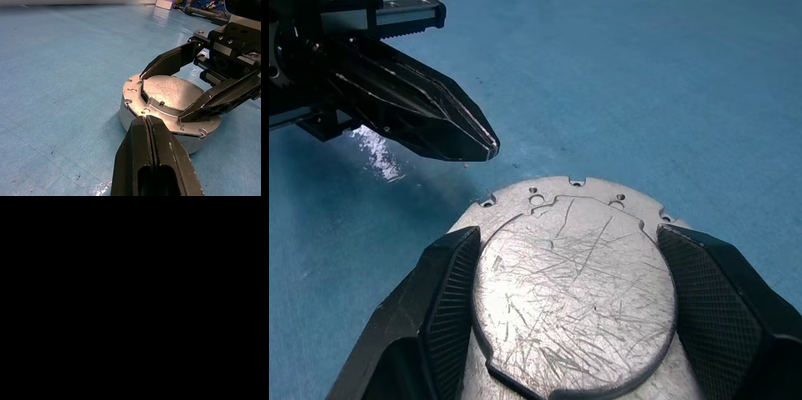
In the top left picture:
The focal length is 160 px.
Input: Depth-wise, which is further back, the motor housing at 165,110 or the spot at 107,84? Format: JSON
Output: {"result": "spot at 107,84"}
Input: what depth is the spot at 61,125 at
I need it in centimeters. Format: JSON
Output: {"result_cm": 14.3}
Input: Has the spot at 168,76 got more than 30 centimeters of space between it and the camera? Format: JSON
Output: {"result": false}
Input: The spot at 107,84 from the motor housing at 165,110, distance in centimeters? Format: JSON
Output: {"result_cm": 10.5}
Input: Tell me the distance between the camera and the spot at 160,73. I need it in centimeters. Format: JSON
Output: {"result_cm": 16.4}
